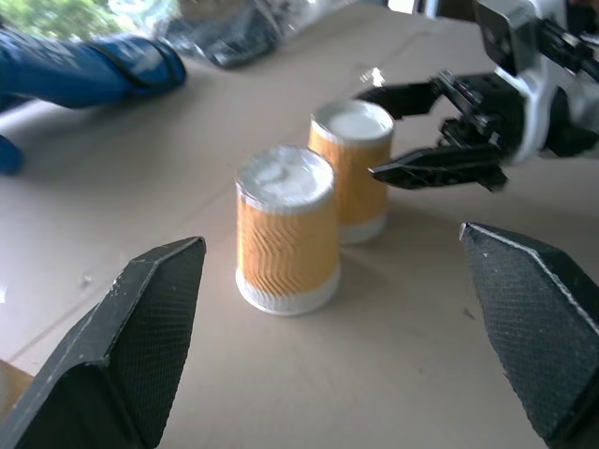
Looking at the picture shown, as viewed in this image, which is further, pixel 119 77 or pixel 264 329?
pixel 119 77

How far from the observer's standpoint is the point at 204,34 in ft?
1.629

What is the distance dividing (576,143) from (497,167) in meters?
0.052

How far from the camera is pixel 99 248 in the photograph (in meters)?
0.273

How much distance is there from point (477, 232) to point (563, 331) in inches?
1.36

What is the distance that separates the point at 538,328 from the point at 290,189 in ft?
0.478

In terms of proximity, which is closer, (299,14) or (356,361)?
(356,361)

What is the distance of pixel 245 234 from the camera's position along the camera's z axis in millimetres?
212

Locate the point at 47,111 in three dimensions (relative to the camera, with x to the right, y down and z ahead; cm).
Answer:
(-28.0, -12.8, 40.4)

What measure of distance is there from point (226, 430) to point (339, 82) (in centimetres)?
41.2

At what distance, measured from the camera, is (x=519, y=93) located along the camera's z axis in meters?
0.221

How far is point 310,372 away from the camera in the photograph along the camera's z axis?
0.211 m

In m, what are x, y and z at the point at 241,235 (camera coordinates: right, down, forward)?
(-0.035, 0.005, 0.217)

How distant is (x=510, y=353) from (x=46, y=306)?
266 mm

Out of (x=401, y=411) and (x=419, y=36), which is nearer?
(x=401, y=411)

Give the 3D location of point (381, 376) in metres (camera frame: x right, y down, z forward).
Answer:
(0.046, 0.085, 0.209)

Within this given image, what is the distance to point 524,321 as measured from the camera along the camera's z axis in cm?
7.5

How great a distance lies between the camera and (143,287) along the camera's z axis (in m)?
0.068

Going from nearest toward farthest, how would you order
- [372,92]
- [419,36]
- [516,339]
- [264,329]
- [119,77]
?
[516,339] → [264,329] → [372,92] → [119,77] → [419,36]

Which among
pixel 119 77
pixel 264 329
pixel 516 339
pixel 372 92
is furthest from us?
pixel 119 77

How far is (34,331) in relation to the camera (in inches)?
8.88

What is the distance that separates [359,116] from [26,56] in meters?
0.276

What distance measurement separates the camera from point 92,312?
6.6cm
